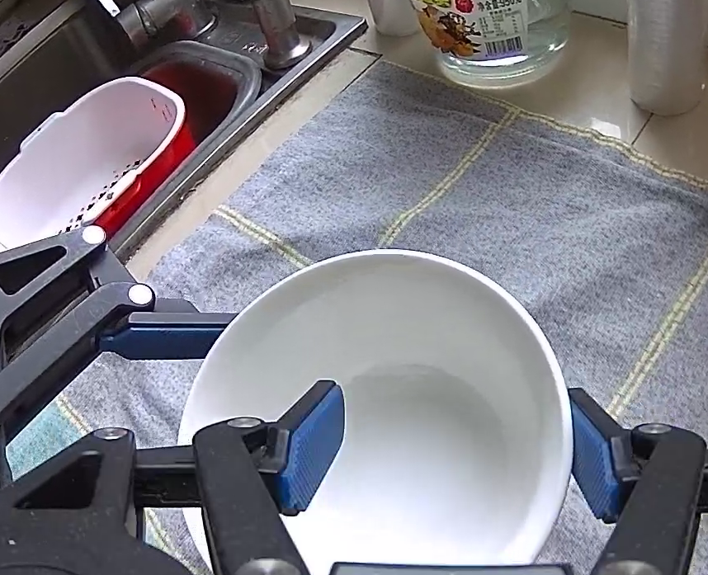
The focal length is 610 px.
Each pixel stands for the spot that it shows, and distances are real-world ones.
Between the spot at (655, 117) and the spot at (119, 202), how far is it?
Somewhere around 36.1 cm.
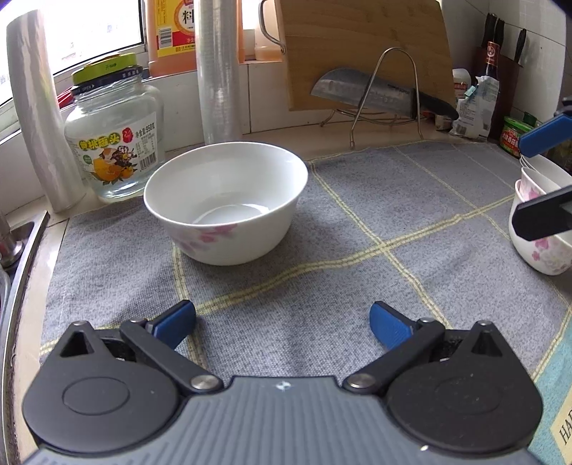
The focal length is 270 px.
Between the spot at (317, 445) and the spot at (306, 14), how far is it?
Somewhere around 37.5 cm.
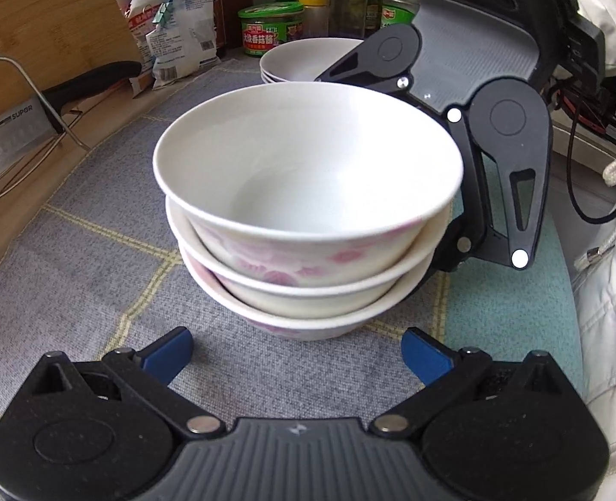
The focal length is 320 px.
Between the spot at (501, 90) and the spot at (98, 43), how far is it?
Somewhere around 37.1 cm.
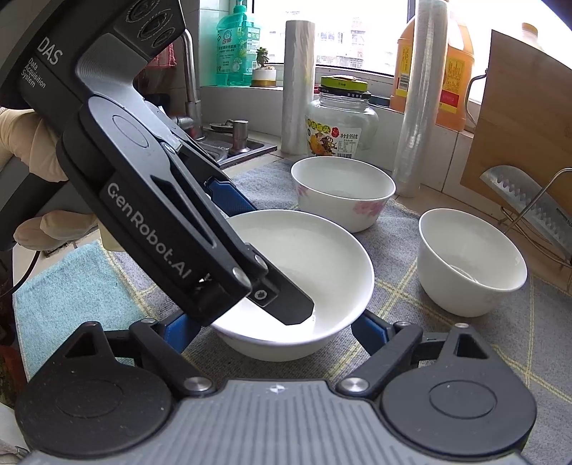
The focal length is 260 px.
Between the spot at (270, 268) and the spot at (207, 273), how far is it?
Somewhere around 3.8 cm.
